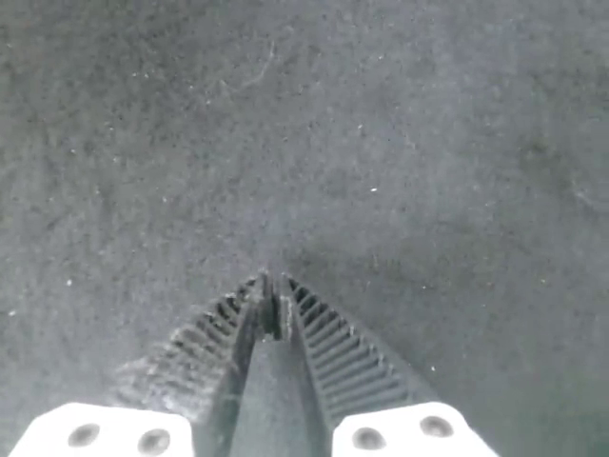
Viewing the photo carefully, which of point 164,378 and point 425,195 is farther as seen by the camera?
point 425,195

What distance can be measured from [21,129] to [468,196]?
143 millimetres

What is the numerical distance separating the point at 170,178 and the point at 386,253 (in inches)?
2.87

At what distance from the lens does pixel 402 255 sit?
0.14 m

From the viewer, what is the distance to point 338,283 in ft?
0.45

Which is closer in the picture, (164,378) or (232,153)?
(164,378)

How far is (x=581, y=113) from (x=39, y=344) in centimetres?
18.7

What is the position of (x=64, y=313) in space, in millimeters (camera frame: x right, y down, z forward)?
(-73, 29, 135)

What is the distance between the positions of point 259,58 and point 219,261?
0.07m

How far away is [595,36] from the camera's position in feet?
0.46

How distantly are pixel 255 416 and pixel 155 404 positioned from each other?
0.07m

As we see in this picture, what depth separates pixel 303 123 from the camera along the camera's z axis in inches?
5.45

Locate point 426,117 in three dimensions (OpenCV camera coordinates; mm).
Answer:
(41, -34, 139)

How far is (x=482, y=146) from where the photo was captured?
0.458 feet

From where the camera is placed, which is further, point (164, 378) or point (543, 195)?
point (543, 195)

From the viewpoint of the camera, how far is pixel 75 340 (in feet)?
0.44

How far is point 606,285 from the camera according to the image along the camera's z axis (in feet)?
0.46

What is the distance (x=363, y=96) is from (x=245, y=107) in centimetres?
3.8

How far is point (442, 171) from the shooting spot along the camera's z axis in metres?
0.14

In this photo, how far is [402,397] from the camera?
0.275 ft

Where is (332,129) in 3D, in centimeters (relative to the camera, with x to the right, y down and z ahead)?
(1.1, -3.0, 13.9)
